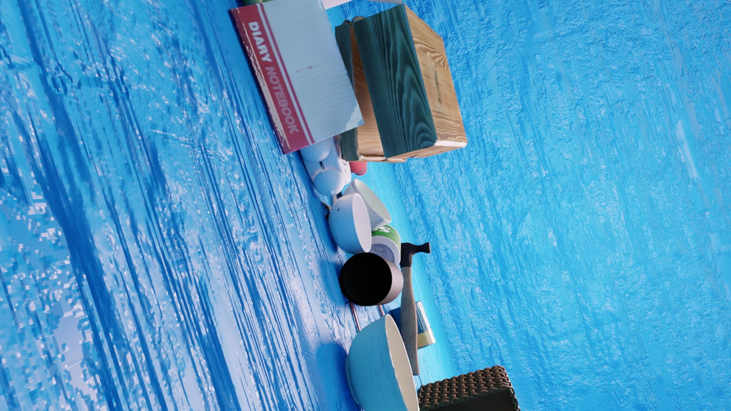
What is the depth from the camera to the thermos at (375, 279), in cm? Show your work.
Opposite edges: (339, 279), (403, 279)
True span across the line of sight ~ 11.4 cm
Span in pixels = 403 - 339 = 64 px
Focal length ~ 520 px
Depth = focal length * true span / span in pixels = 520 * 11.4 / 64 = 92.6 cm
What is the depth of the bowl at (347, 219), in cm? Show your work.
Opposite edges: (352, 193), (352, 254)
True span across the line of sight ~ 10.5 cm
Span in pixels = 254 - 193 = 61 px
Depth = focal length * true span / span in pixels = 520 * 10.5 / 61 = 89.5 cm
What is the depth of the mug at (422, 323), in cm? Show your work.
Opposite edges: (415, 301), (431, 345)
True span across the line of sight ~ 11.2 cm
Span in pixels = sqrt((431 - 415)**2 + (345 - 301)**2) = 47 px
Depth = focal length * true span / span in pixels = 520 * 11.2 / 47 = 123.9 cm
